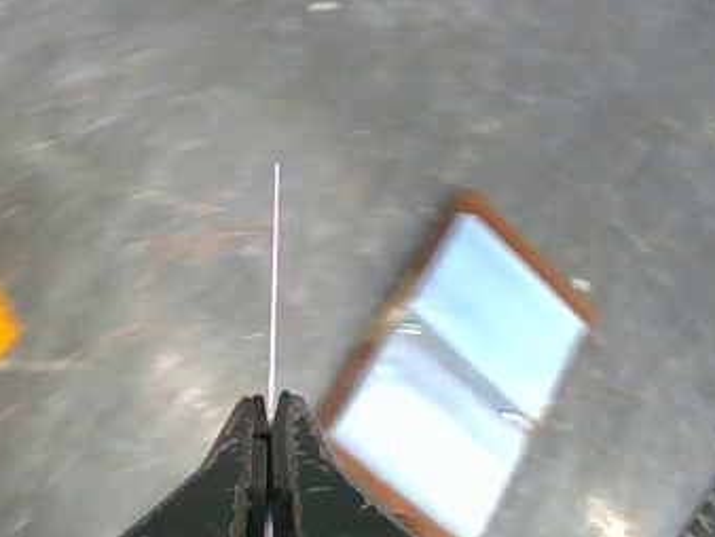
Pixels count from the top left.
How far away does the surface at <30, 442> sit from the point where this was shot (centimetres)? approximately 31.0 centimetres
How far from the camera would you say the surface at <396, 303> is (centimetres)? approximately 40.2 centimetres
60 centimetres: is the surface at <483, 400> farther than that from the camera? nope
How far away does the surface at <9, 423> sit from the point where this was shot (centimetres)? approximately 30.7 centimetres
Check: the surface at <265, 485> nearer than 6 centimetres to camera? nope
